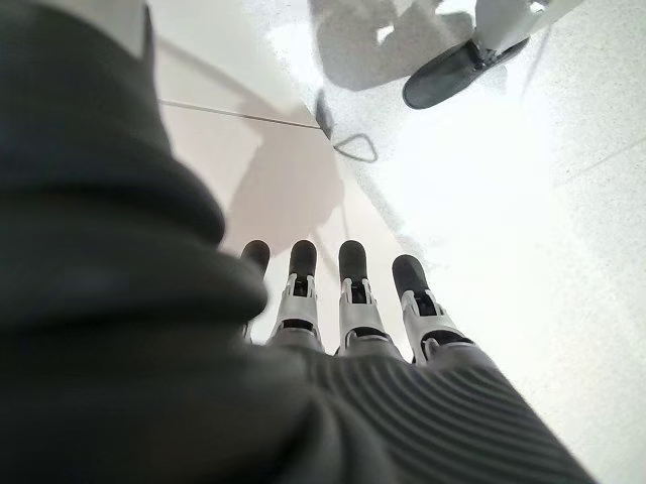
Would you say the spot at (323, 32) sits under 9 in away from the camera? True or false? False.
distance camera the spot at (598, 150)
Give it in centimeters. 42.6 cm.
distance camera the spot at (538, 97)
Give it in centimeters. 42.8 cm.
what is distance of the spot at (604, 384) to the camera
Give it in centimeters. 53.0 cm.
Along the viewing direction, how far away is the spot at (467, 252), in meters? 0.534 m.
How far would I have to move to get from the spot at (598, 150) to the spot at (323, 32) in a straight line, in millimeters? 460 mm.
